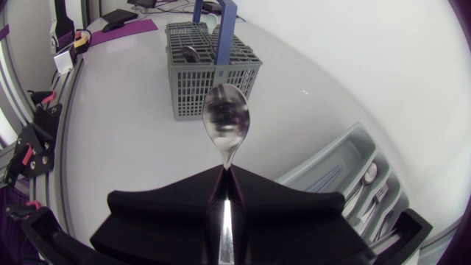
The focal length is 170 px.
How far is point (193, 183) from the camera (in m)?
0.063
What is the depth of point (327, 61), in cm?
60.4
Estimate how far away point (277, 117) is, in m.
0.361
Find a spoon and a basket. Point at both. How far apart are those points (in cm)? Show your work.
Spoon: at (226, 118), depth: about 8.8 cm
Basket: at (229, 63), depth: about 23.9 cm
Difference across the image: about 8.7 cm
Depth difference = 23.9 - 8.8 = 15.1 cm
Distance = sqrt(difference across the image^2 + depth difference^2) = sqrt(8.7^2 + 15.1^2) = 17.4 cm
